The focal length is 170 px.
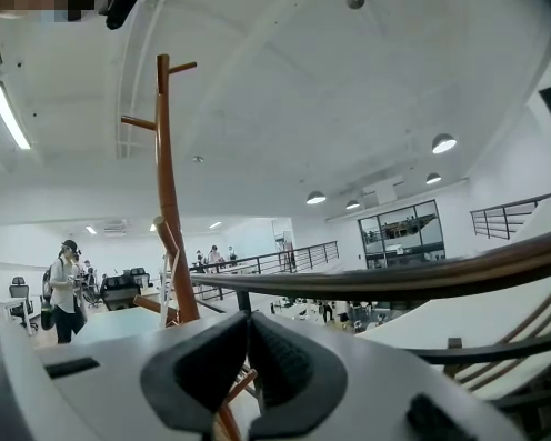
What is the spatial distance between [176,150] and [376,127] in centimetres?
487.9

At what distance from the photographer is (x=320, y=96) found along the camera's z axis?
2.827 meters

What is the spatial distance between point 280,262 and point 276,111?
4507mm

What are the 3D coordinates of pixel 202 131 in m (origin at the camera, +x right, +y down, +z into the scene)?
(-1.440, -1.867, 3.047)

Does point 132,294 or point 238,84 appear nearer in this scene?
point 132,294

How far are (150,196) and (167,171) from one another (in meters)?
4.354

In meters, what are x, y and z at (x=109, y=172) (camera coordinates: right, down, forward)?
(-3.843, -1.222, 2.754)

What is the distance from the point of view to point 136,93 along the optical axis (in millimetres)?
1602

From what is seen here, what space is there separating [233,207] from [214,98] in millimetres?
2963

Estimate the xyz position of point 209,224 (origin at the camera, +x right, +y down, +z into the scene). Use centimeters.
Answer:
(-239.4, 14.9, 578.2)

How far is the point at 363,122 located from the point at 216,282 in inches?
179.06

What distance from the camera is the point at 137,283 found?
6.002 feet

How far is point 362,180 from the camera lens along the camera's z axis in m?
6.389

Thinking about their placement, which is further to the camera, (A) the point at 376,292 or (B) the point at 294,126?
(B) the point at 294,126

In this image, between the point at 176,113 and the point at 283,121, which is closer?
the point at 176,113

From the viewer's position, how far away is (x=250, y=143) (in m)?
3.782

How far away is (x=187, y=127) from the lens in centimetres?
280.0

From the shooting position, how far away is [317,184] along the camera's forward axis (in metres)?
6.191

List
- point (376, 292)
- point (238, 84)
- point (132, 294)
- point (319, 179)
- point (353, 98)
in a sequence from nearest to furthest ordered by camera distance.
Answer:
point (376, 292), point (132, 294), point (238, 84), point (353, 98), point (319, 179)

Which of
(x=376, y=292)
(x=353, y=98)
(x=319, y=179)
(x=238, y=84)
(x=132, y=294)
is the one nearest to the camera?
(x=376, y=292)

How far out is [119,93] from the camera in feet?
4.623

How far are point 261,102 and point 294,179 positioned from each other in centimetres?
306.8

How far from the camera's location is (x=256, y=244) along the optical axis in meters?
6.070
